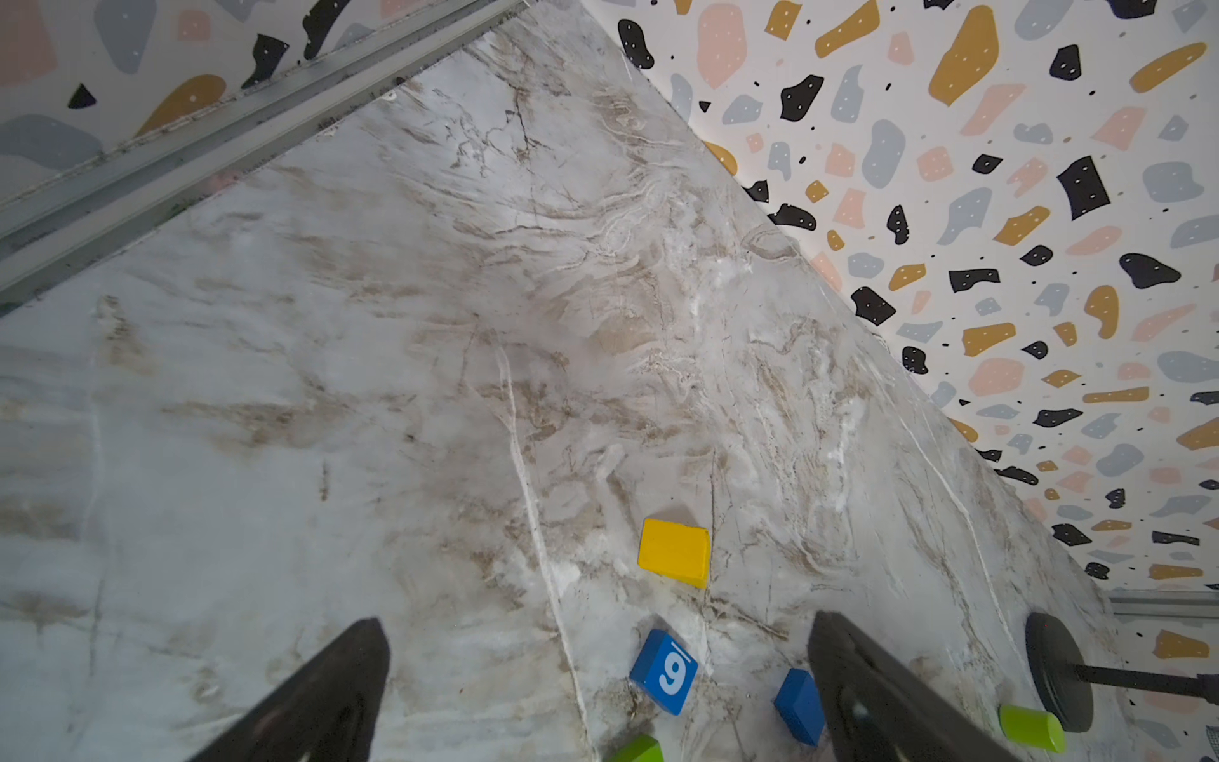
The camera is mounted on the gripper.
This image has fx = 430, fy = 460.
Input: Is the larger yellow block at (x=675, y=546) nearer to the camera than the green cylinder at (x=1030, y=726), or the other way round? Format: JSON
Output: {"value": "larger yellow block"}
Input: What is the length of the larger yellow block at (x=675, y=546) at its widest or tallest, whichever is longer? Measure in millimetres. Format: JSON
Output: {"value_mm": 44}
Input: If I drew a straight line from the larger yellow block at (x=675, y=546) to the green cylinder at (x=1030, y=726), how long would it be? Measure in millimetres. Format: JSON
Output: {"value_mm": 439}
